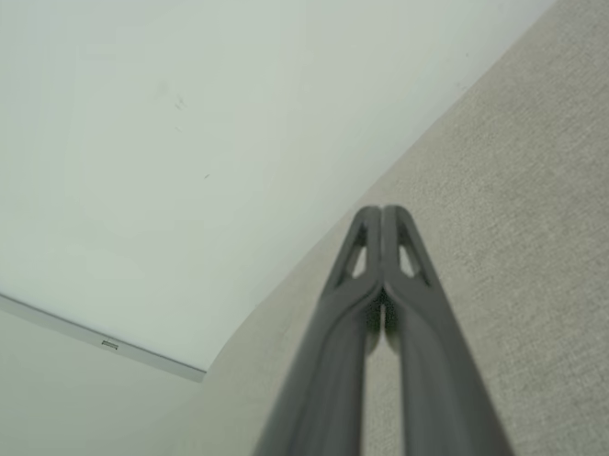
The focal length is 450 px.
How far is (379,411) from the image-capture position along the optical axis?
28.9 centimetres

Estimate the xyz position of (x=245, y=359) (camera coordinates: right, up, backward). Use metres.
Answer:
(-0.071, -0.164, -0.598)

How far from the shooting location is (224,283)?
0.947 m

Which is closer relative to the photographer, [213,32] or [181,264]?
[213,32]

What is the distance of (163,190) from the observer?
0.804m

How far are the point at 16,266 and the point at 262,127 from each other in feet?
2.131

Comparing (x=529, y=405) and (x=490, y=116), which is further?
(x=490, y=116)

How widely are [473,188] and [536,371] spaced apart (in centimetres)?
14.5

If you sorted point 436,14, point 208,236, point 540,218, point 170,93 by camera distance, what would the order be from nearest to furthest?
point 540,218 < point 436,14 < point 170,93 < point 208,236

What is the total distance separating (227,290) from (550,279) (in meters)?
0.805

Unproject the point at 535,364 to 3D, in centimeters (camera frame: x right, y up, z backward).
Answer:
(10.5, -6.3, -19.6)

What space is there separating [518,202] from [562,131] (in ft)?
0.166

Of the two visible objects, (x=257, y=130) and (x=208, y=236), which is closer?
(x=257, y=130)

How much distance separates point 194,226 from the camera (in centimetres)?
84.8

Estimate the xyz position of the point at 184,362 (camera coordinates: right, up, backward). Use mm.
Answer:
(-286, -325, -1175)

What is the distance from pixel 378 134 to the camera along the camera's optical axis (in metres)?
0.654

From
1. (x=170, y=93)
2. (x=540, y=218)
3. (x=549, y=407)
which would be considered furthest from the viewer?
(x=170, y=93)

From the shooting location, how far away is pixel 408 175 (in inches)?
16.67

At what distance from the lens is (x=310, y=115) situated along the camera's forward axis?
0.654 m

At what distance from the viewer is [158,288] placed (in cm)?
98.9

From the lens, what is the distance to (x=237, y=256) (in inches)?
34.77

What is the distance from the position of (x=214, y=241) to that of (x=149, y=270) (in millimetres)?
177

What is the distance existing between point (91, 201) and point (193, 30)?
39.4cm
